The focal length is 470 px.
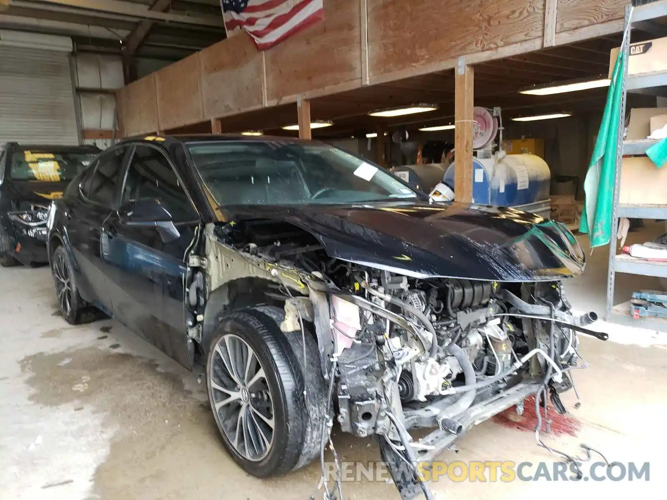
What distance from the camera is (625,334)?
3738mm

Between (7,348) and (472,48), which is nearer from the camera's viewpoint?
(7,348)

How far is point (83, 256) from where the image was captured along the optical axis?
353cm

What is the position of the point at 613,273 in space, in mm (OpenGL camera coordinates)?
(2326, -193, -3934)

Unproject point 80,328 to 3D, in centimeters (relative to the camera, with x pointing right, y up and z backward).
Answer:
(-221, -68, -412)

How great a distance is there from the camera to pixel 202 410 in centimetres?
266

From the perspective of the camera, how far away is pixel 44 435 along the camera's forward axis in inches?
96.3

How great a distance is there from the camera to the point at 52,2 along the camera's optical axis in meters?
9.54

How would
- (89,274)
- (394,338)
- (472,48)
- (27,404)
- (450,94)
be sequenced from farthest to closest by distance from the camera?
(450,94), (472,48), (89,274), (27,404), (394,338)

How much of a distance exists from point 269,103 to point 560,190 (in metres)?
7.79

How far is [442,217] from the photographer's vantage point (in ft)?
7.17

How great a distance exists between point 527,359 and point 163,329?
6.20ft

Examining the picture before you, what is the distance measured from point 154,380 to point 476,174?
5.06 m

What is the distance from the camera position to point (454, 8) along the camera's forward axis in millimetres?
4590

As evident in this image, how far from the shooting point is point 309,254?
87.1 inches

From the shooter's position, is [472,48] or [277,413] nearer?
[277,413]

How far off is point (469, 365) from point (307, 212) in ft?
3.17

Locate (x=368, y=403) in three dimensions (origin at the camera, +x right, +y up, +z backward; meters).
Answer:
(0.13, -0.55, -1.70)

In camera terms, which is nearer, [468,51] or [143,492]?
[143,492]

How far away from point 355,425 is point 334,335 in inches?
13.3

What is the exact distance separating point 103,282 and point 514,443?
2.74 metres

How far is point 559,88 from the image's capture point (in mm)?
6762

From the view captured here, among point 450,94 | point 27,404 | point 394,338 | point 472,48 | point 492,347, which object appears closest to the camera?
point 394,338
